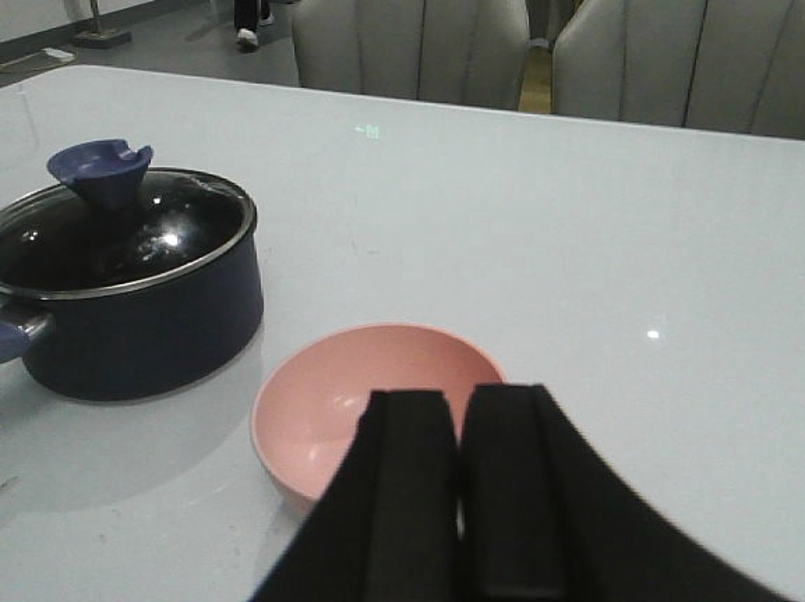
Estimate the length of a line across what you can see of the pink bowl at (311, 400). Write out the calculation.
Real size: about 13.3 cm
Edge pixels: (257, 450), (473, 346)
Apparent size = sqrt((473 - 257)^2 + (450 - 346)^2) = 240 px
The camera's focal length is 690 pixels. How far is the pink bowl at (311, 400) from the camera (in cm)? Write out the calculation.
Depth = focal length * real size / apparent size = 690 * 13.3 / 240 = 38.2 cm
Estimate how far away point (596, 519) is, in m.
0.074
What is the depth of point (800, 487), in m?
0.384
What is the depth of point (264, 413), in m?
0.354
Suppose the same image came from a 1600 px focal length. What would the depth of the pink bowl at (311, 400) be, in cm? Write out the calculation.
Depth = focal length * real size / apparent size = 1600 * 13.3 / 240 = 88.7 cm
